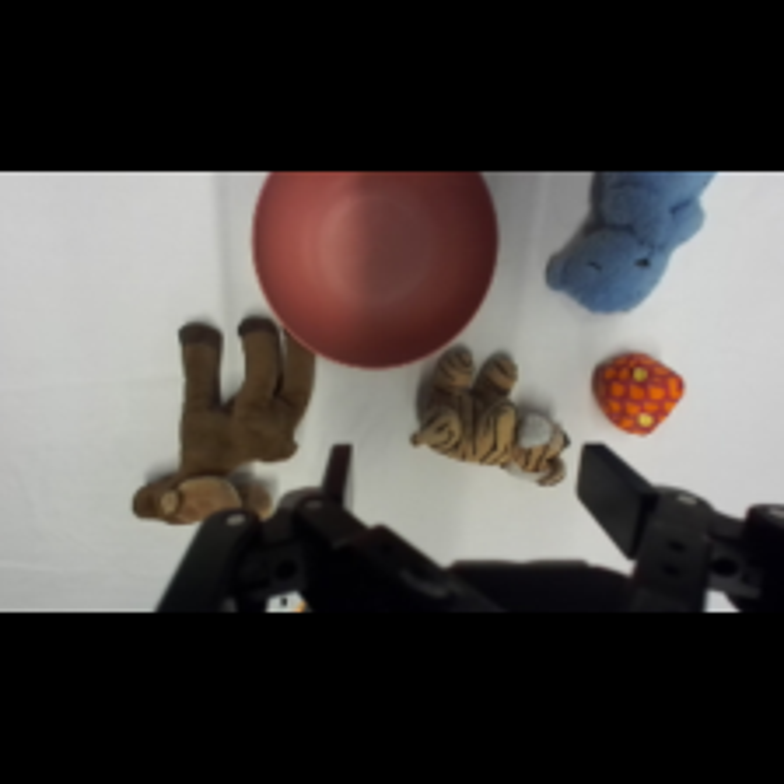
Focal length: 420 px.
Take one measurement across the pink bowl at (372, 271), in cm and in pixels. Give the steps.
Real size ~ 17.6 cm
Edge pixels: (257, 269), (491, 269)
Apparent size = 491 - 257 = 234 px
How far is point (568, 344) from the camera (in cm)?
39.0
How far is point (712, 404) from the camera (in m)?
0.411
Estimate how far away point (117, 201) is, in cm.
34.9
